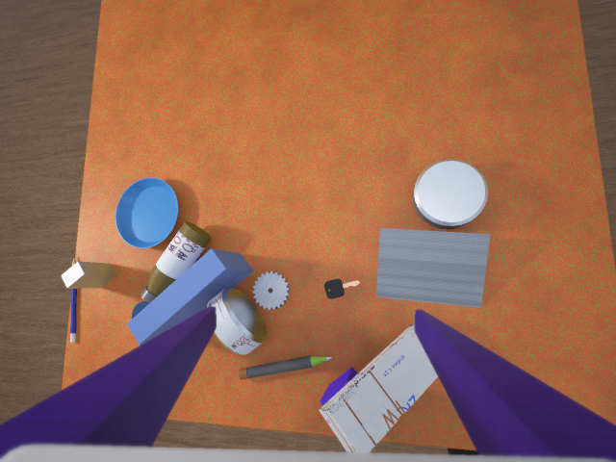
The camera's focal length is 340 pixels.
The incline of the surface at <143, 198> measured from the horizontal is 0°.
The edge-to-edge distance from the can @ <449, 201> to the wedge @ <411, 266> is 0.7 centimetres.
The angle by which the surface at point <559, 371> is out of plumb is 90°.
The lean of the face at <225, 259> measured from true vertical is 1°.
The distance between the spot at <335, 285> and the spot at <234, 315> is 13.9 centimetres.
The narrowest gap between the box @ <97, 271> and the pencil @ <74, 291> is 3.3 centimetres.
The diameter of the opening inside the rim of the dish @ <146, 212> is 11.0 centimetres.
